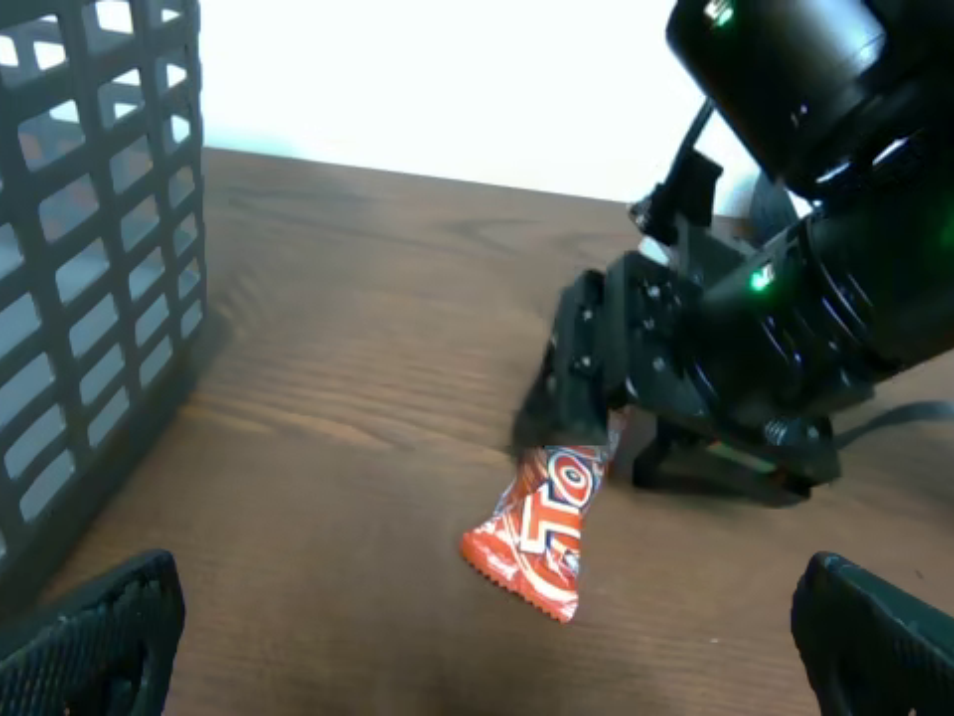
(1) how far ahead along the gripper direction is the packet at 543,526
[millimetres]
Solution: 144mm
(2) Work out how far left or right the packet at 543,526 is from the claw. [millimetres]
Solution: 26mm to the right
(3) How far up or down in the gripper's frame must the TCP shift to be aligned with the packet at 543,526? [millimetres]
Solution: 112mm down
